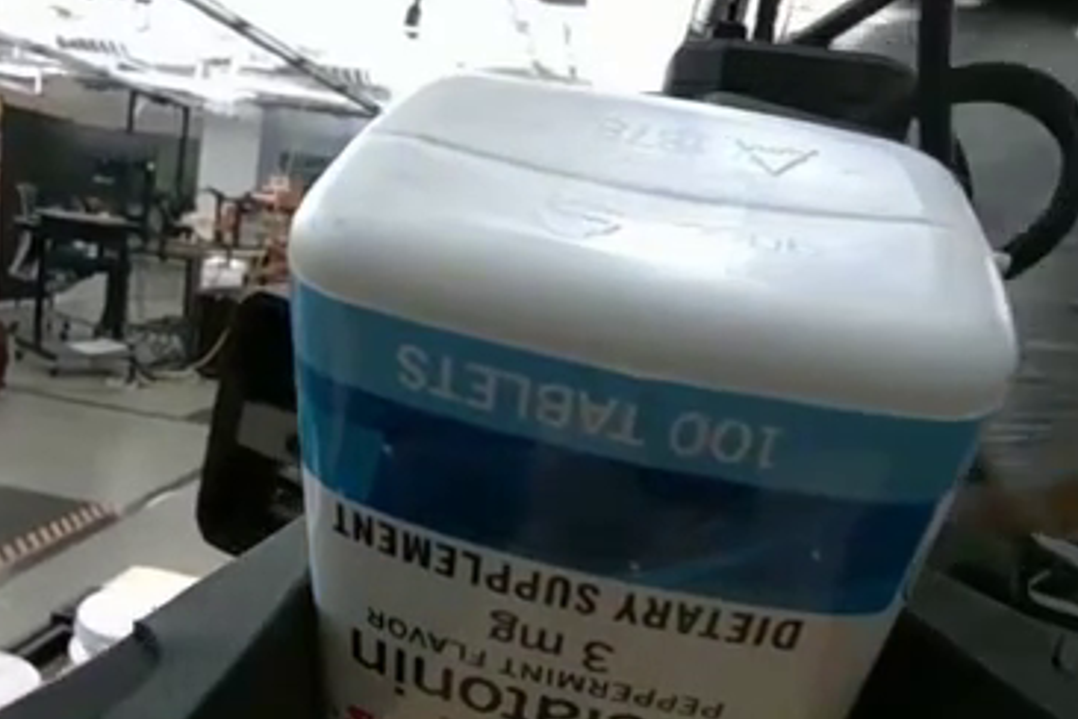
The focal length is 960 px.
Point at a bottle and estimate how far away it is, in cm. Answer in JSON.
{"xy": [640, 472], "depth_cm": 6.6}
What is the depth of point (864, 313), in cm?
6.2
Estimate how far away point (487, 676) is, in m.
0.077
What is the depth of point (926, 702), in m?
0.075
